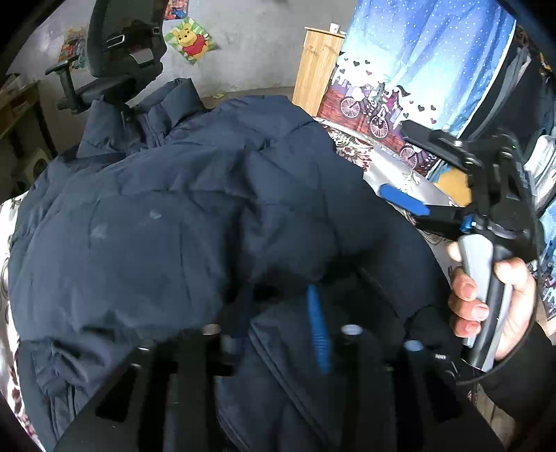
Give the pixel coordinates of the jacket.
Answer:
(195, 216)

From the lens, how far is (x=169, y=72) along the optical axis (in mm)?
1112

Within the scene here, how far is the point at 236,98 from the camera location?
31.3cm

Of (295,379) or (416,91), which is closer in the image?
(295,379)

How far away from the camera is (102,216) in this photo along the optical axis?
0.09 meters

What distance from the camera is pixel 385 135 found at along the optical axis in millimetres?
744

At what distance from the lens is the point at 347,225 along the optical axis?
0.23 m

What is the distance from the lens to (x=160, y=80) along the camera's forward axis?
1115 millimetres

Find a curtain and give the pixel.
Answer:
(417, 63)

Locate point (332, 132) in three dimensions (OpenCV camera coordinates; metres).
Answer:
(0.094, -0.178, 0.336)

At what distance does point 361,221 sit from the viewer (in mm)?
238

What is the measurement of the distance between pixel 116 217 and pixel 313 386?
0.17 m

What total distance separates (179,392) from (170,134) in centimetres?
35.0

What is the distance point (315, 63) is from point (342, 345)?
1.41 metres

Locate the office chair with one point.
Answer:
(122, 52)

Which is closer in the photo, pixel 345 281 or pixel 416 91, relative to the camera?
pixel 345 281

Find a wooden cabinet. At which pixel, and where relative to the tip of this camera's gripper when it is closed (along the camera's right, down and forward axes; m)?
(318, 66), offset (0.237, -1.035, 0.834)

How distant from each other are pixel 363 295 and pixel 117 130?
1.334 feet

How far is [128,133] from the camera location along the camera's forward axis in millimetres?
253

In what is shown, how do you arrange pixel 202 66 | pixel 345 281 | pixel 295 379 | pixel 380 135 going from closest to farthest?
pixel 295 379 < pixel 345 281 < pixel 380 135 < pixel 202 66

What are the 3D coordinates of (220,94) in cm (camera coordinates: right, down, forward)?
(-51.8, -124.6, 154.5)
